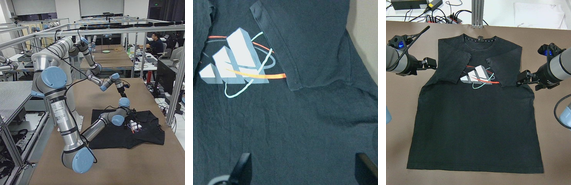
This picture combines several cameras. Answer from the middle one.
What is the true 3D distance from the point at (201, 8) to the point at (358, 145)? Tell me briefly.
Estimated: 43.4 centimeters.
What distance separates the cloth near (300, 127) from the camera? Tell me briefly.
The cloth near (300, 127) sits about 34.2 centimeters away.
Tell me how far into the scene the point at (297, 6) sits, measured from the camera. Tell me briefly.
Around 33.0 centimeters.
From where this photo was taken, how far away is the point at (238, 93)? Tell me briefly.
I'd estimate 37.8 centimeters.
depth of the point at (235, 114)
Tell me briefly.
About 37.8 centimeters from the camera.
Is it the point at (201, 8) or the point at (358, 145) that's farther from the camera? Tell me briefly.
It's the point at (201, 8).
